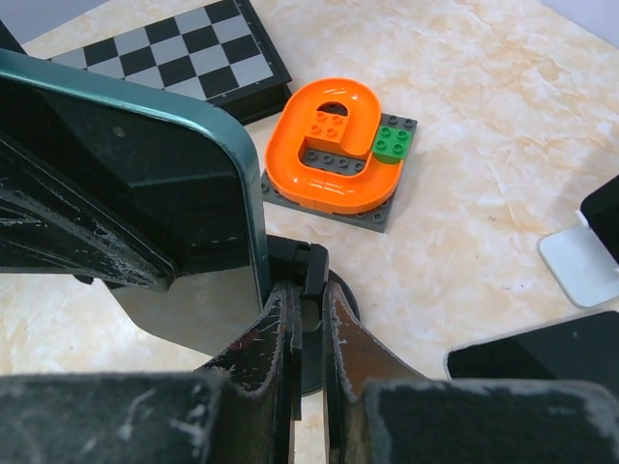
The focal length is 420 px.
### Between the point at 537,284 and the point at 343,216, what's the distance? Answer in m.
0.175 metres.

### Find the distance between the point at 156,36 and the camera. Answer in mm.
471 millimetres.

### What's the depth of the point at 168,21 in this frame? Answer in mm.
481 millimetres.

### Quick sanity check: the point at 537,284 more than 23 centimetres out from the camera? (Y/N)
Y.

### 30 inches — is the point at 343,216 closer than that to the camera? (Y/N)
Y.

